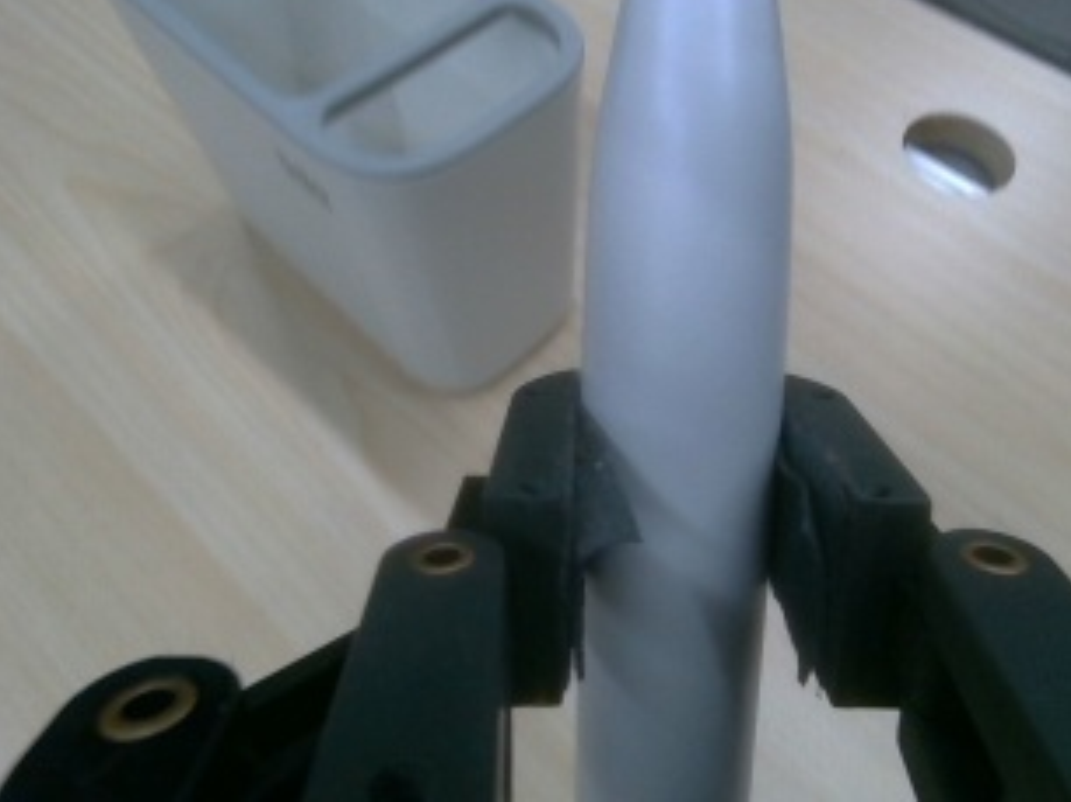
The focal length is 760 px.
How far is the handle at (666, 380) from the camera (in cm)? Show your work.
Actual size ≈ 2.3 cm
Opposite edges: (581, 378), (781, 385)
Size in pixels = sqrt((781 - 581)^2 + (385 - 378)^2) = 200 px
Depth = focal length * actual size / size in pixels = 760 * 2.3 / 200 = 8.7 cm
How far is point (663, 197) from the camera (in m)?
0.083
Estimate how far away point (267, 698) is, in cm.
6.3
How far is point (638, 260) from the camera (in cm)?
8.5
